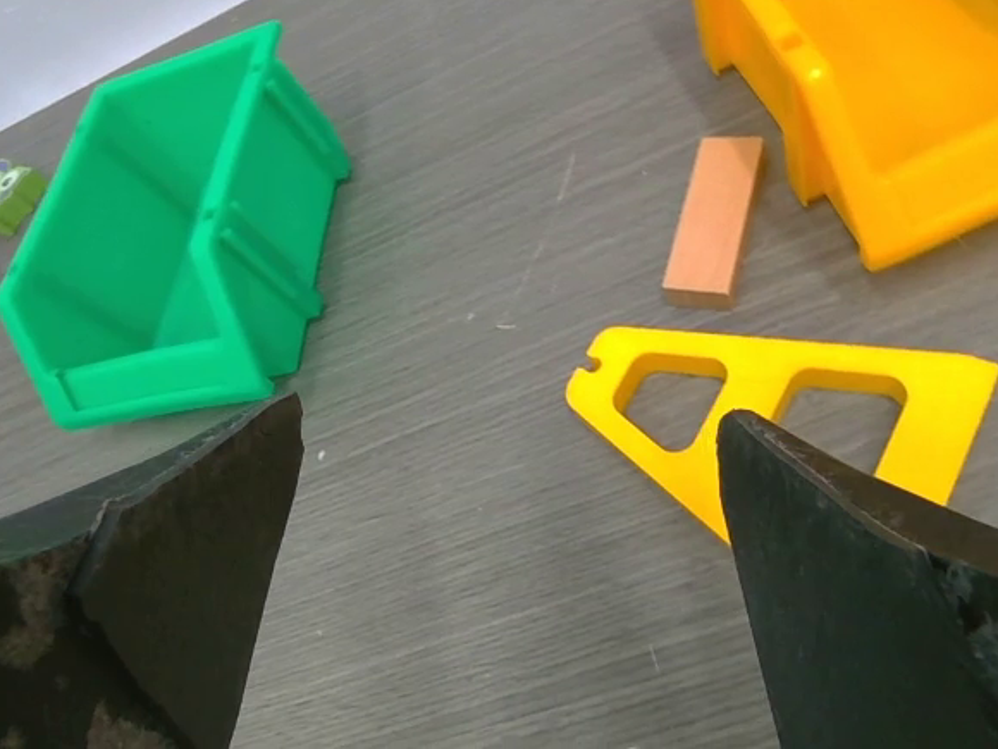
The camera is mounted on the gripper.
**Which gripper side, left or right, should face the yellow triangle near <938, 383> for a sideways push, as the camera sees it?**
right

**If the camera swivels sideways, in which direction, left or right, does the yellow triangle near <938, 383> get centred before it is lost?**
right

